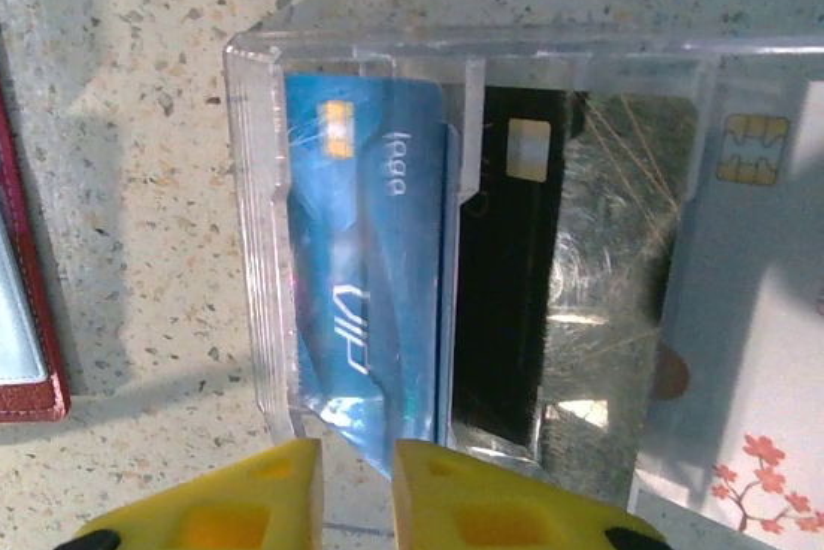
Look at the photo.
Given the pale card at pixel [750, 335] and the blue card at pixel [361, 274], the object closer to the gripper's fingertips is the blue card.
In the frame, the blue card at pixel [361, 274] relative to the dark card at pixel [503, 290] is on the left.
